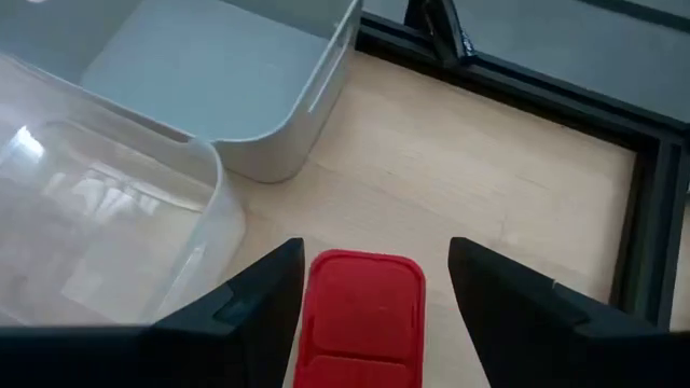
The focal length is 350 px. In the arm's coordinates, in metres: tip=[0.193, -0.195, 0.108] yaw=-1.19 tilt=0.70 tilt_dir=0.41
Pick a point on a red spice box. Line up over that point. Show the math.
Red spice box: pixel (361, 313)
Going straight down, the gripper lands at: (370, 269)
Error right in the image ≈ -0.004 m
Error up in the image ≈ -0.017 m
Image right, in the arm's axes = (cos(yaw), sin(yaw)) = (cos(-1.19), sin(-1.19)) = (0.372, -0.928)
Image up, in the arm's axes = (-sin(yaw), cos(yaw)) = (0.928, 0.372)
Move = error right · image right + error up · image up = -0.004 · (0.372, -0.928) + (-0.017) · (0.928, 0.372) = (-0.017, -0.003) m
Goal = tip + move = (0.193, -0.195) + (-0.017, -0.003) = (0.176, -0.198) m
Distance to move = √((-0.017)² + (-0.003)²) = 0.017 m
Already lined up (within 0.02 m)? 0.017 < 0.02, so yes
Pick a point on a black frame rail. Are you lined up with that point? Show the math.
Black frame rail: pixel (539, 102)
Going straight down, the gripper lands at: (370, 269)
Error right in the image ≈ 0.124 m
Error up in the image ≈ 0.123 m
Image right, in the arm's axes = (cos(yaw), sin(yaw)) = (cos(-1.19), sin(-1.19)) = (0.372, -0.928)
Image up, in the arm's axes = (-sin(yaw), cos(yaw)) = (0.928, 0.372)
Move = error right · image right + error up · image up = 0.124 · (0.372, -0.928) + 0.123 · (0.928, 0.372) = (0.160, -0.069) m
Goal = tip + move = (0.193, -0.195) + (0.160, -0.069) = (0.353, -0.264) m
Distance to move = √(0.160² + (-0.069)²) = 0.174 m
Lined up (within 0.02 m)? 0.174 ≥ 0.02, so no
